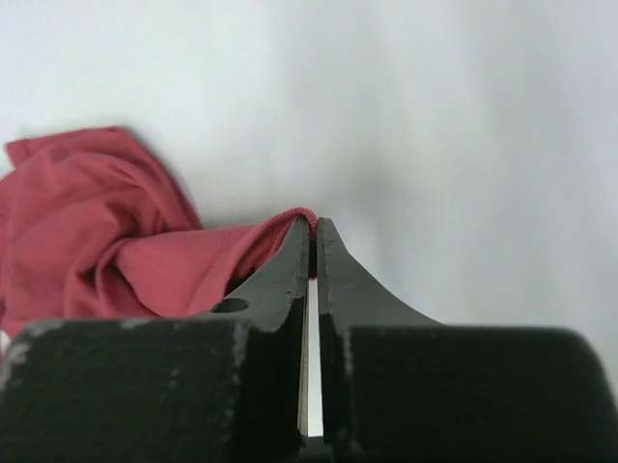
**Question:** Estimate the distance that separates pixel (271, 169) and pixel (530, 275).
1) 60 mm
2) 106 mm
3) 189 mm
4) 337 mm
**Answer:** 3

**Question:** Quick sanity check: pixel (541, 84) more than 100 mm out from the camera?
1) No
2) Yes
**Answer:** 2

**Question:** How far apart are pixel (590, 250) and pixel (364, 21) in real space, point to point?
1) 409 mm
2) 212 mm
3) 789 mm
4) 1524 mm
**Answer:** 2

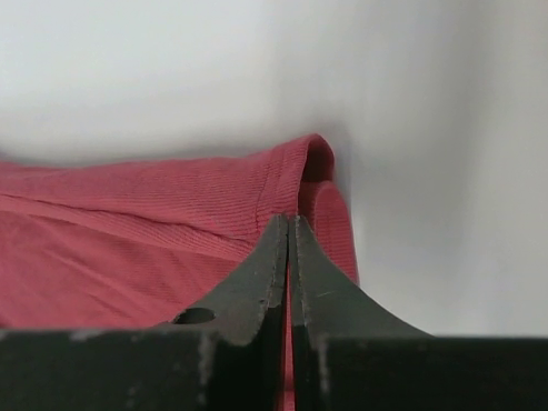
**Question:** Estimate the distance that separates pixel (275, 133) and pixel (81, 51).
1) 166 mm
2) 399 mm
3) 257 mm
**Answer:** 1

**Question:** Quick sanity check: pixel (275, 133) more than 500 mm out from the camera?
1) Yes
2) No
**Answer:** 2

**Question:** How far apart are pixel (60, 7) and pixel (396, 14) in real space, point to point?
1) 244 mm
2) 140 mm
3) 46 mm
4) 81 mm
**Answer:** 1

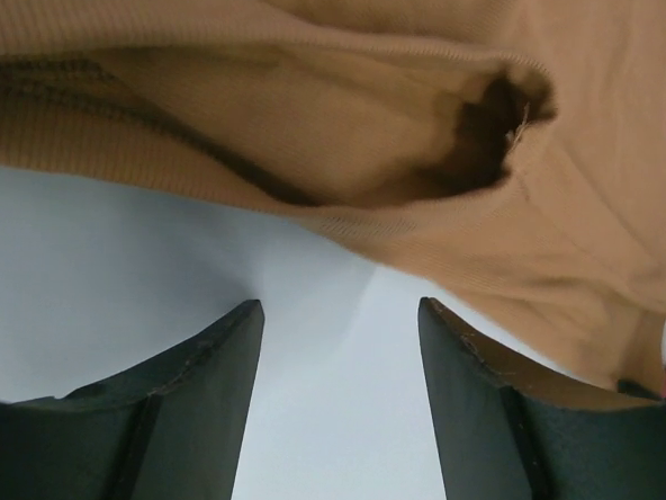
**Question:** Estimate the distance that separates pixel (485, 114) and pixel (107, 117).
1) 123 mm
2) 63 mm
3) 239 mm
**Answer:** 1

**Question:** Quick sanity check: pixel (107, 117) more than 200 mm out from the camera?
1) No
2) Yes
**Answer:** 1

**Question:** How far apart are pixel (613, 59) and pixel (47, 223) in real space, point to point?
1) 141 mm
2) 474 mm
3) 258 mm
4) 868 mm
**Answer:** 3

